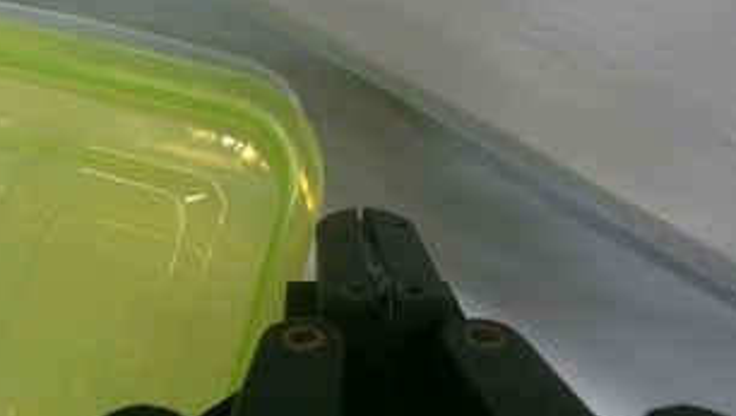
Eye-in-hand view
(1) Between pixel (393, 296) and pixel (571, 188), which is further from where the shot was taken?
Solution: pixel (571, 188)
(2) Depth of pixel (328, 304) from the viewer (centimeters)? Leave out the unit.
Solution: 7.8
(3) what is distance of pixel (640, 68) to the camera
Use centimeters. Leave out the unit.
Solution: 14.4
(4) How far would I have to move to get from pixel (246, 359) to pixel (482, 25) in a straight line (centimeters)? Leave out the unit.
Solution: 10.8
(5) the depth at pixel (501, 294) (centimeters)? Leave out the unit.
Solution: 14.6
